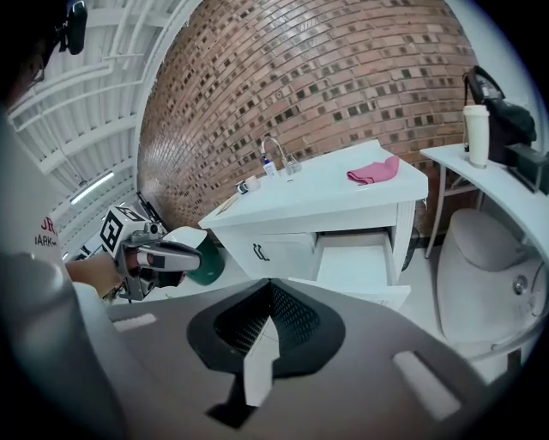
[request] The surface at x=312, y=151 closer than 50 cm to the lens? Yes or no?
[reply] no
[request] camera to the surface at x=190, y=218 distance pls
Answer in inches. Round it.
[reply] 88
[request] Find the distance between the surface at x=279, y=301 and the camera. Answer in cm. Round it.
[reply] 8
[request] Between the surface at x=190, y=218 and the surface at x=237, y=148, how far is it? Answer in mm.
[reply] 1941
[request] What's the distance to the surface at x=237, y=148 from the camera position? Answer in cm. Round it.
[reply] 96
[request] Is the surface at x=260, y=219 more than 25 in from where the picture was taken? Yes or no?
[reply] no
